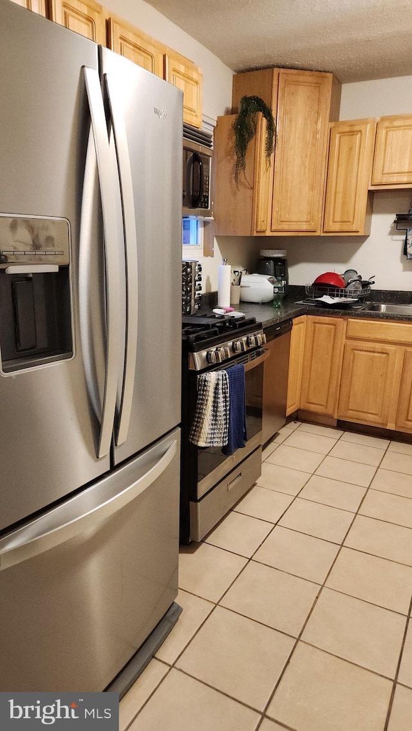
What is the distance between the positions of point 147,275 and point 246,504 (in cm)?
165

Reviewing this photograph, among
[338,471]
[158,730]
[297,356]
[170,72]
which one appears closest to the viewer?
[158,730]

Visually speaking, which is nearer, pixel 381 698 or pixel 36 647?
pixel 36 647

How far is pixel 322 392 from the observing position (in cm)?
356

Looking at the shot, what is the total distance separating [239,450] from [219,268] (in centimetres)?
126

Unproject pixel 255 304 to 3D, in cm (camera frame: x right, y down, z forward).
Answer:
(37, -46, 351)

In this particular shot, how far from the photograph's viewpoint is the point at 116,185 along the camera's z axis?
1.14m

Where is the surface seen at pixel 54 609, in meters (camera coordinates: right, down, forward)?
(-0.37, 0.59, 1.14)

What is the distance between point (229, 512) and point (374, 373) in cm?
155

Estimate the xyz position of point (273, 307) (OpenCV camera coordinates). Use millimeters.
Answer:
(481, -412, 3354)

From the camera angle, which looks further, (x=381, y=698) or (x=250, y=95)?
(x=250, y=95)

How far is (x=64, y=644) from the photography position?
3.91 ft

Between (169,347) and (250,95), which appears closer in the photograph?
(169,347)

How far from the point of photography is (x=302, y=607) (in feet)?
6.06

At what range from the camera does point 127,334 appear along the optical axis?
1.26m

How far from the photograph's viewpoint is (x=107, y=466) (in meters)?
1.28

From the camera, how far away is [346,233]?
11.5 feet

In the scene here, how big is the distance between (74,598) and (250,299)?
8.68ft

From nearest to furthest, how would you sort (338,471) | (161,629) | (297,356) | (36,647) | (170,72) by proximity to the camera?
1. (36,647)
2. (161,629)
3. (170,72)
4. (338,471)
5. (297,356)

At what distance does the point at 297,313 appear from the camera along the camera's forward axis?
3.34m

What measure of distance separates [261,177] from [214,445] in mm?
2082

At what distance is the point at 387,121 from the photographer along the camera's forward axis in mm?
3223

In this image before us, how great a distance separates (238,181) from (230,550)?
2416 millimetres
